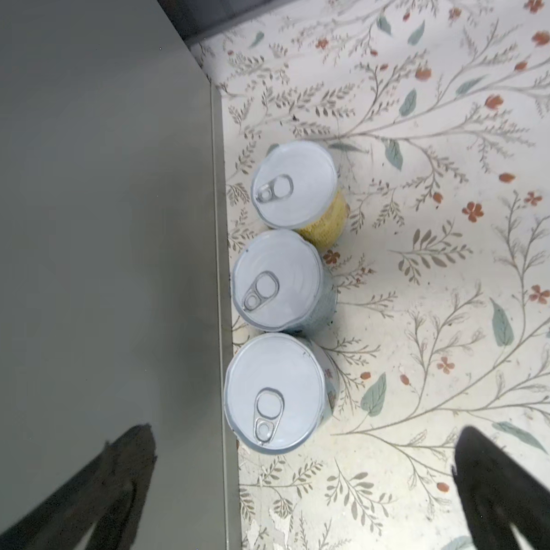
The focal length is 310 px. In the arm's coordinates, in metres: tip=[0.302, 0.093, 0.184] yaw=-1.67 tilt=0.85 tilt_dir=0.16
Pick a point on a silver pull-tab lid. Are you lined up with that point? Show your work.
Silver pull-tab lid: at (269, 398)
Where the gripper would land if lowered straight down: (361, 406)
Offset right in the image ≈ -0.056 m
Offset up in the image ≈ 0.008 m
Image right, in the arm's axes = (cos(yaw), sin(yaw)) = (cos(-1.67), sin(-1.67)) = (-0.099, -0.995)
Image up, in the arm's axes = (-sin(yaw), cos(yaw)) = (0.995, -0.099)
Move = offset right × image right + offset up × image up = -0.056 × (-0.099, -0.995) + 0.008 × (0.995, -0.099) = (0.014, 0.055) m
New position = tip + move = (0.302, 0.093) + (0.014, 0.055) = (0.316, 0.148) m
Distance to move = √(0.014² + 0.055²) = 0.057 m
Lined up (within 0.02 m)? 0.057 ≥ 0.02, so no
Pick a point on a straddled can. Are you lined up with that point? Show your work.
Straddled can: at (297, 195)
Where the gripper would land if lowered straight down: (361, 406)
Offset right in the image ≈ -0.034 m
Offset up in the image ≈ 0.152 m
Image right, in the arm's axes = (cos(yaw), sin(yaw)) = (cos(-1.67), sin(-1.67)) = (-0.099, -0.995)
Image up, in the arm's axes = (-sin(yaw), cos(yaw)) = (0.995, -0.099)
Move = offset right × image right + offset up × image up = -0.034 × (-0.099, -0.995) + 0.152 × (0.995, -0.099) = (0.155, 0.019) m
New position = tip + move = (0.302, 0.093) + (0.155, 0.019) = (0.457, 0.112) m
Distance to move = √(0.155² + 0.019²) = 0.156 m
Lined up (within 0.02 m)? 0.156 ≥ 0.02, so no
